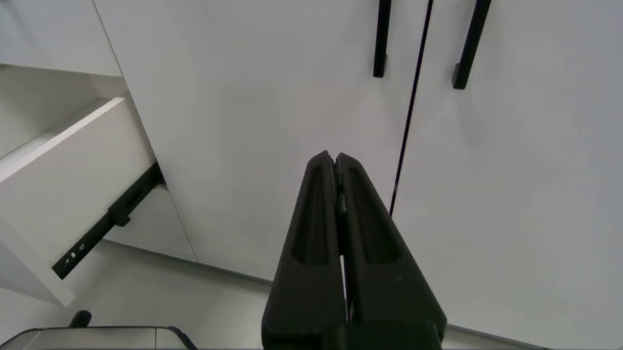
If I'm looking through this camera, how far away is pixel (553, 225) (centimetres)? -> 38.2 centimetres
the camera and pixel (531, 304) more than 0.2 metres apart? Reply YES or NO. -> YES
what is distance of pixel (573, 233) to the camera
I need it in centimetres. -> 38.1 centimetres
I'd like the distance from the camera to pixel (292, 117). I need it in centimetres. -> 40.6 centimetres
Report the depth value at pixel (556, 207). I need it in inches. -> 14.4 inches
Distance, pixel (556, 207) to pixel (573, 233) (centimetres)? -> 4.6 centimetres
